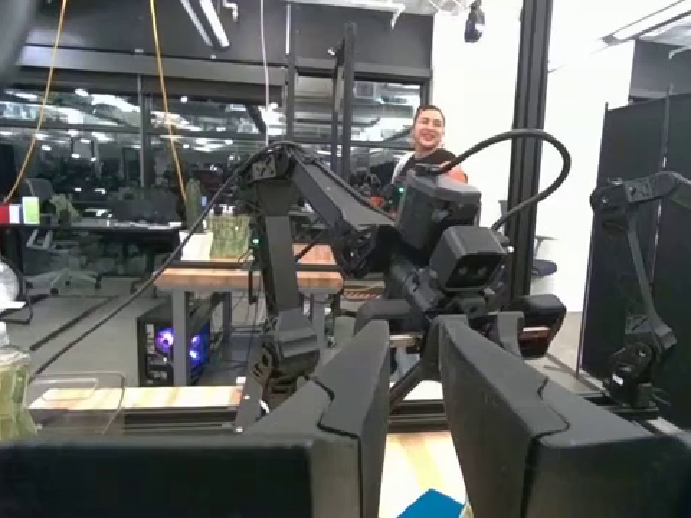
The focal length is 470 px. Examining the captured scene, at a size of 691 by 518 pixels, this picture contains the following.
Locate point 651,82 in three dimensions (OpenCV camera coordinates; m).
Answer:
(2.498, -1.441, 3.629)

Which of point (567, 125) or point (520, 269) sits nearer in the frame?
point (520, 269)

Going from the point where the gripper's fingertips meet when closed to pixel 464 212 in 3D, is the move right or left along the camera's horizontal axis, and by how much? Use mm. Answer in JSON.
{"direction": "right", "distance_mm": 93}

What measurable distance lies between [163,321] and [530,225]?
2209 millimetres

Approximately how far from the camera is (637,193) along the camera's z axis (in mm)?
694

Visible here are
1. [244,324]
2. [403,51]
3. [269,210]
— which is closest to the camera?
[269,210]

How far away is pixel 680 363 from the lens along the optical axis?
2.242 metres

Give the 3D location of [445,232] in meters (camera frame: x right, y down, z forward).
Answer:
(0.088, -0.023, 0.403)

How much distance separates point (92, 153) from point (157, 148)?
535 millimetres

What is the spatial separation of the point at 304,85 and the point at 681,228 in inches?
129.42

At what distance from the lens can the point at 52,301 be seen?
4355 millimetres

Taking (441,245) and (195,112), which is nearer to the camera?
(441,245)

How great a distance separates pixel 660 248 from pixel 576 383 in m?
1.061

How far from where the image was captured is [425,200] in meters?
0.426

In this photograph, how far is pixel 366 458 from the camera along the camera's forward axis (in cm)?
6.4

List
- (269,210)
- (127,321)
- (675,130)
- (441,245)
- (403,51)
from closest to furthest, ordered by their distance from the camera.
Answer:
1. (441,245)
2. (269,210)
3. (675,130)
4. (127,321)
5. (403,51)

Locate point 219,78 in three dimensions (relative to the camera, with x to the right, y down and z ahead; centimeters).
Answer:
(-113.3, -164.0, 431.0)

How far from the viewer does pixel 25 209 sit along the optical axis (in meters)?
3.936

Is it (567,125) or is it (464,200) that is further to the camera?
(567,125)

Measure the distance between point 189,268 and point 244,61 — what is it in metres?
2.954

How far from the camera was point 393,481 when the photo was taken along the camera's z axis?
1.944ft

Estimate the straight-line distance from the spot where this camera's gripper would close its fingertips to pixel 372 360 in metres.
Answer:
0.029

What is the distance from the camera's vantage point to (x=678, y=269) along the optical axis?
225.0 cm

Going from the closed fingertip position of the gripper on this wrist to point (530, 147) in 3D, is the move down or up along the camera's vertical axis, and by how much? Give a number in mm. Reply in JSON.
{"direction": "up", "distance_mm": 185}

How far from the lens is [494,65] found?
398.5cm

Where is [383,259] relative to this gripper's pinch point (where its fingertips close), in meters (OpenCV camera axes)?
(0.022, -0.019, 0.360)

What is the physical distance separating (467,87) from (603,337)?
2.603 metres
